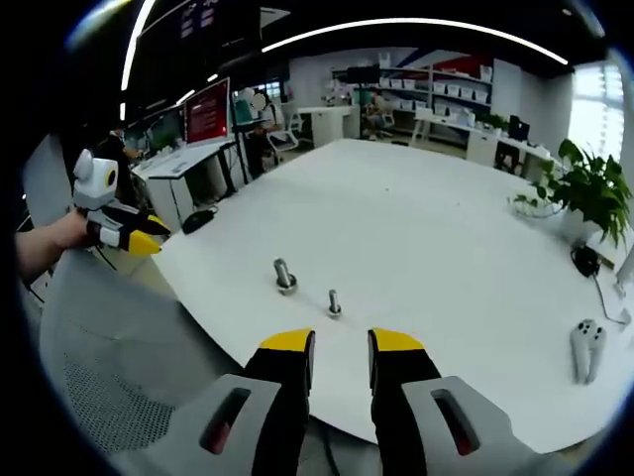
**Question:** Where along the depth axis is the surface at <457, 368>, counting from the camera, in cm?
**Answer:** 21.4 cm

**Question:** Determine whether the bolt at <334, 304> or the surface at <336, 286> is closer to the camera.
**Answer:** The bolt at <334, 304>

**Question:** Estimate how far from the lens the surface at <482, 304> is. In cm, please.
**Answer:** 28.5 cm

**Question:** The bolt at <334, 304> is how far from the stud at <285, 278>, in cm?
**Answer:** 9.2 cm

